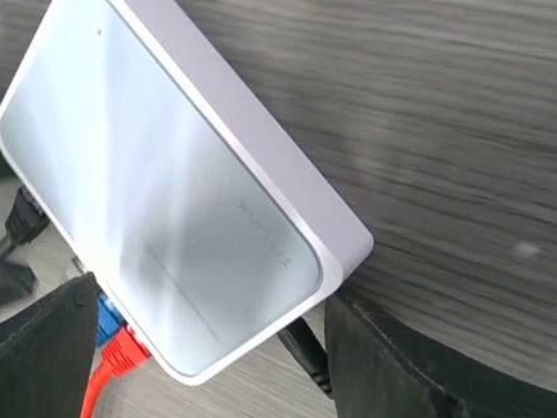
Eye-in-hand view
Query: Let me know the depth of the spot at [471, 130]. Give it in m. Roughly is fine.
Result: around 0.13 m
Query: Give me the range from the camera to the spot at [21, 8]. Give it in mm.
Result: around 177 mm
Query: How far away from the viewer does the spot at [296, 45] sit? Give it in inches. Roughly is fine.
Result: around 5 in
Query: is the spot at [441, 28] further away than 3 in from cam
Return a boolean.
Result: true
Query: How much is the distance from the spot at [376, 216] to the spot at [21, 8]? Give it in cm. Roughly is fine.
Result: around 13 cm
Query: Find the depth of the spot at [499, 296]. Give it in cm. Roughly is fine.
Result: around 13 cm
